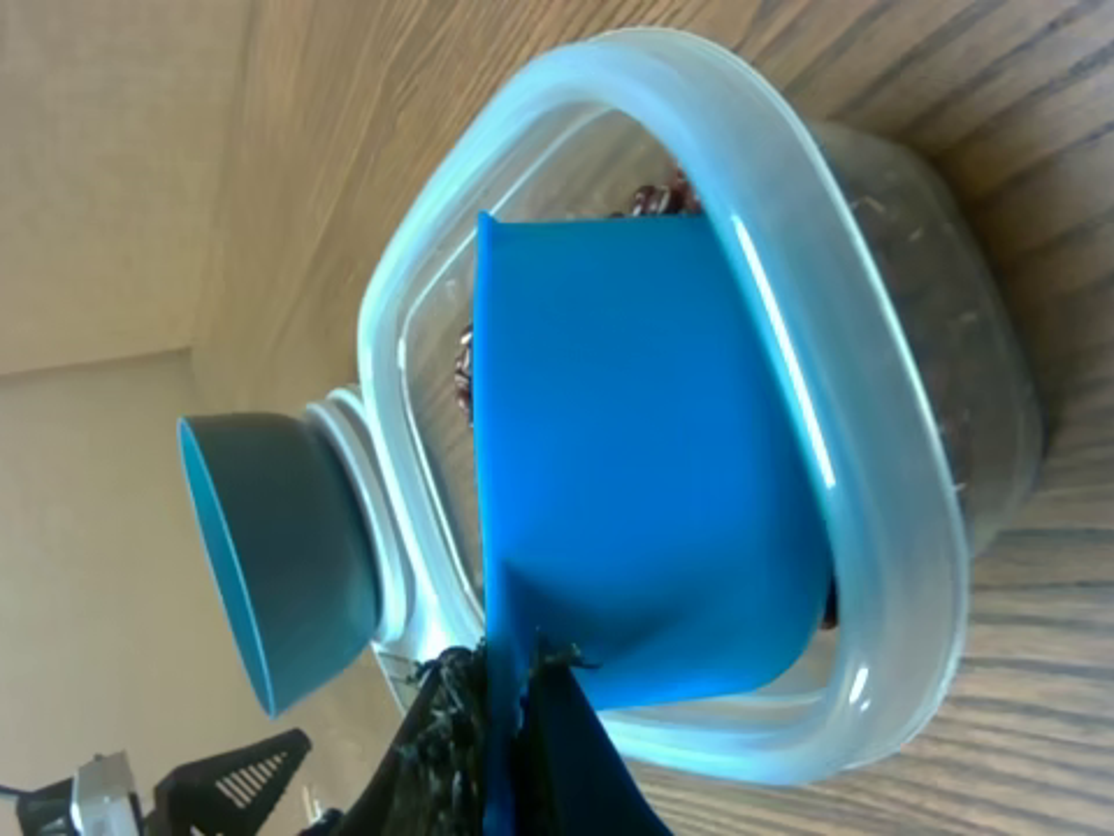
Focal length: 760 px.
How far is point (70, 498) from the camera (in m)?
1.057
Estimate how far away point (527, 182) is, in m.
0.144
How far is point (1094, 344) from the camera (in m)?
0.123
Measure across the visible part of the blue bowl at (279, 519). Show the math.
Actual size ≈ 14.1 cm
Edges: (243, 413), (331, 677)
Apparent size = sqrt((331 - 243)^2 + (677 - 413)^2) = 278 px
